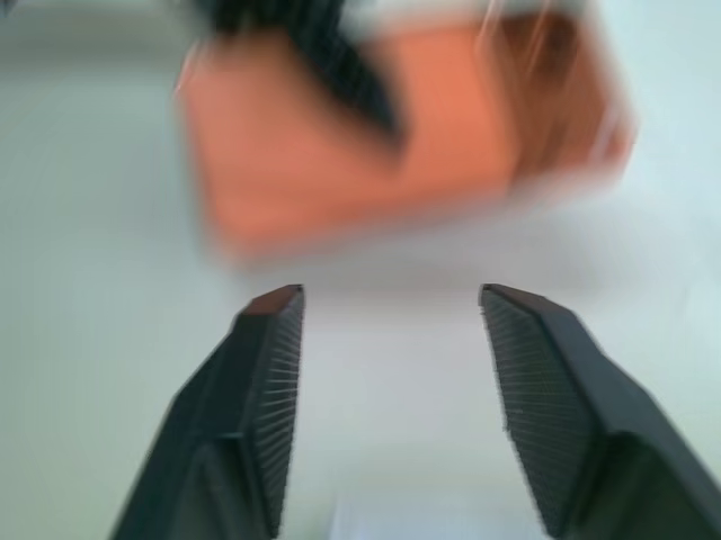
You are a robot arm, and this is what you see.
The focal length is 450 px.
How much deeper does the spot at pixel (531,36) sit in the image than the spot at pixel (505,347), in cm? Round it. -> 9
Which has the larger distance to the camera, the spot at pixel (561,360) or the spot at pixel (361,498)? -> spot at pixel (361,498)
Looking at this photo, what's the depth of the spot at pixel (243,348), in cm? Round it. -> 7
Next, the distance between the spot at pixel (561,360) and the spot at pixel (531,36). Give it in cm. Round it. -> 15
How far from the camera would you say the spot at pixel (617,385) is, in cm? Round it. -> 6
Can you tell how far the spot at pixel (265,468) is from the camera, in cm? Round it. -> 6
